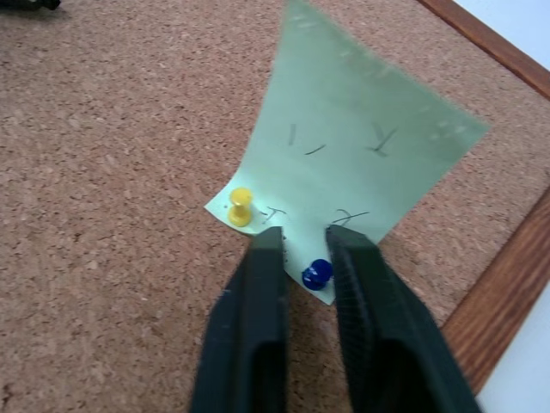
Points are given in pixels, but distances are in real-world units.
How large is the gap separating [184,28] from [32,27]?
5.9 cm

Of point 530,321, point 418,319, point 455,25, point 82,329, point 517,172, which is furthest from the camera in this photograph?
point 455,25

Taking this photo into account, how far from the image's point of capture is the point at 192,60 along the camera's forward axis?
13.8 centimetres

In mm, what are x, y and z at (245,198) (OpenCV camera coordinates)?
(-8, -2, 102)

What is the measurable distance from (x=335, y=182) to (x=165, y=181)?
56mm

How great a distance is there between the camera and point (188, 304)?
9.6 cm

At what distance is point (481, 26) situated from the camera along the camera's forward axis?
0.187 metres

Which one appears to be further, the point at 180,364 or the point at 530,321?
the point at 530,321

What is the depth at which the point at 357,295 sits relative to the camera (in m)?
0.070

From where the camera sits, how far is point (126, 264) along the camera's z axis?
0.098 m

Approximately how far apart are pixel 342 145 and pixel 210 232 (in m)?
0.049

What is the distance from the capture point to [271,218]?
0.112 metres

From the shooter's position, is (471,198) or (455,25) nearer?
(471,198)

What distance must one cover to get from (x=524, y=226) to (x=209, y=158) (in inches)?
4.88

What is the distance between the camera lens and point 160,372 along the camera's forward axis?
87 millimetres

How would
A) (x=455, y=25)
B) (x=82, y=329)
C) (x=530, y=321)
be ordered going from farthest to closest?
1. (x=455, y=25)
2. (x=530, y=321)
3. (x=82, y=329)

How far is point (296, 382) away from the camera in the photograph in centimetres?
9.2

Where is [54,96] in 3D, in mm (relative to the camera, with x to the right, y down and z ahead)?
(-77, -39, 119)

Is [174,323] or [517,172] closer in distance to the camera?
[174,323]

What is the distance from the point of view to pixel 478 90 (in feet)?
0.538

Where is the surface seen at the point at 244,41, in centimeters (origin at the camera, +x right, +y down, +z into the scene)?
(-1.2, -7.3, 14.9)

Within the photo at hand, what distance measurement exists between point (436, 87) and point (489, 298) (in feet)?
0.328
